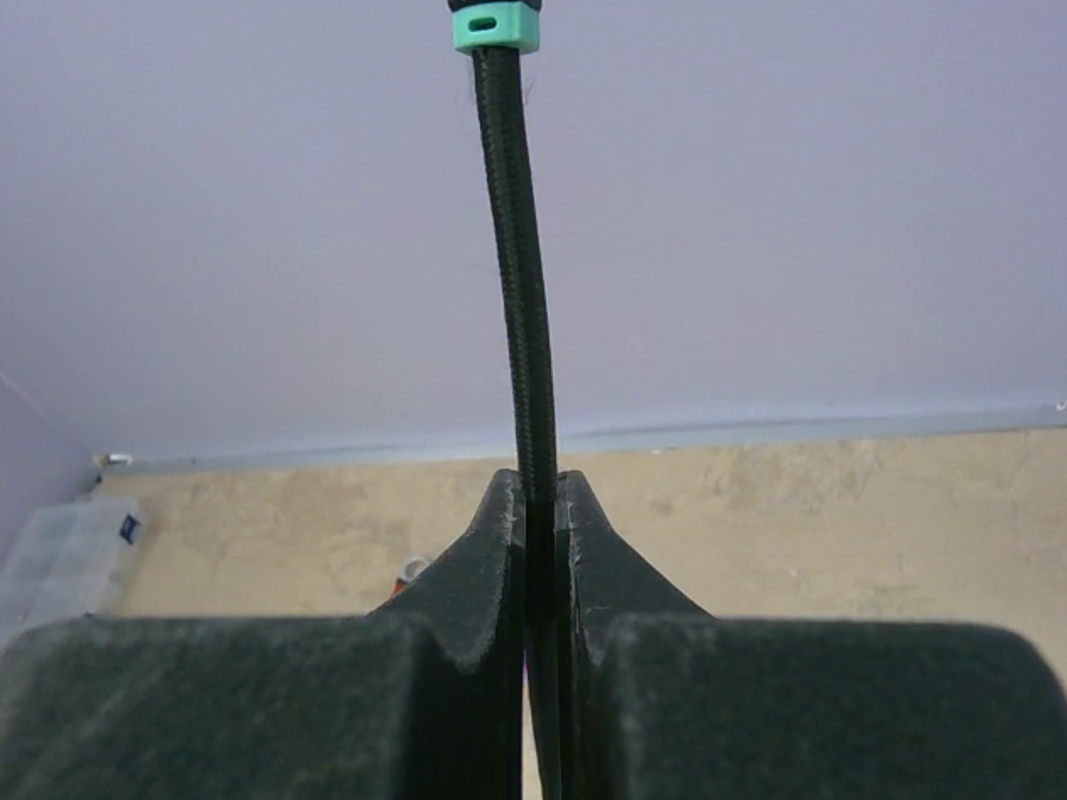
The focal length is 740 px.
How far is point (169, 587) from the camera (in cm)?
78.1
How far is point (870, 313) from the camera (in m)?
0.647
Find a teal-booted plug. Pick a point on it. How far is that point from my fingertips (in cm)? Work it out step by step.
Where the fingertips would meet: pixel (540, 537), depth ≈ 14.8 cm
Teal-booted plug: pixel (489, 24), depth ≈ 10.4 cm
Ahead = object depth - fingertip depth = 10.4 - 14.8 = -4.4 cm
Right of the fingertips ≈ -0.7 cm
Down from the fingertips ≈ -8.1 cm
Distance = sqrt(ahead^2 + right^2 + down^2) = sqrt((-4.4)^2 + (-0.7)^2 + (-8.1)^2) = 9.2 cm
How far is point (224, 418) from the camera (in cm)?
86.0
